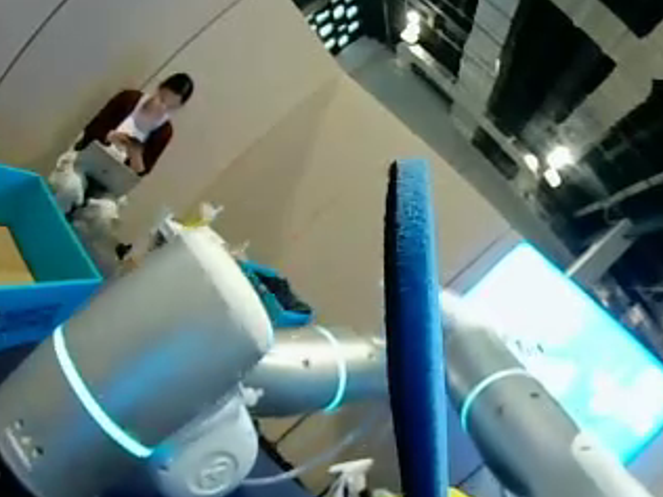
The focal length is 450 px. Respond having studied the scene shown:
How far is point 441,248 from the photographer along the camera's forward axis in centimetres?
223.3

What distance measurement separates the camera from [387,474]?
193.1cm

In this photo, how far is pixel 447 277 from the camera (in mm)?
2194

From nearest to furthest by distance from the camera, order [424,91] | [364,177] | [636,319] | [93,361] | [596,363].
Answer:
[93,361]
[596,363]
[364,177]
[636,319]
[424,91]

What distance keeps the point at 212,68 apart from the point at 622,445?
2.711 m

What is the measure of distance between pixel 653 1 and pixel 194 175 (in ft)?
14.008

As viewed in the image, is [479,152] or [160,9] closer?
[160,9]

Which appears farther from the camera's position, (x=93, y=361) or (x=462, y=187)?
(x=462, y=187)

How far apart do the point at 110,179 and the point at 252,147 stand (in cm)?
105.8

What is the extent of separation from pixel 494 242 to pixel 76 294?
1.958 m

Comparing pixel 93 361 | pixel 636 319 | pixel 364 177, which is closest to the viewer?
pixel 93 361

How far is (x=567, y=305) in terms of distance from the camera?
163.1 centimetres

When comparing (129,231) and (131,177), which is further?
(129,231)

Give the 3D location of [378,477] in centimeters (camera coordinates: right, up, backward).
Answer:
(19.2, -109.9, -193.9)

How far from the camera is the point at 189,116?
96.03 inches

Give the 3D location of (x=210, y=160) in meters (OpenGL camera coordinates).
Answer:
(-0.757, 0.551, -2.649)

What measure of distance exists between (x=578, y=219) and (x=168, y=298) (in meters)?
7.903

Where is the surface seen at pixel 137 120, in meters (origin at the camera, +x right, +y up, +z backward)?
(-1.009, 0.667, -2.052)

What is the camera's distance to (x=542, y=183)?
7.083 metres

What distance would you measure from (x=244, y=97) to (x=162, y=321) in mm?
2529

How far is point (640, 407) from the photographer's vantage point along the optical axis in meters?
1.271

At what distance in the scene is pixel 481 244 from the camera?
7.151 ft

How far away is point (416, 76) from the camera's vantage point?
7872mm
